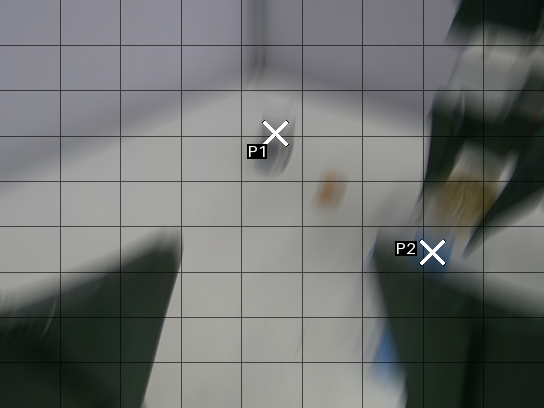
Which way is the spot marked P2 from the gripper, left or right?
Right.
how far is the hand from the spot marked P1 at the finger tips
About 36 centimetres.
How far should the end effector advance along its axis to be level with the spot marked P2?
About 11 centimetres.
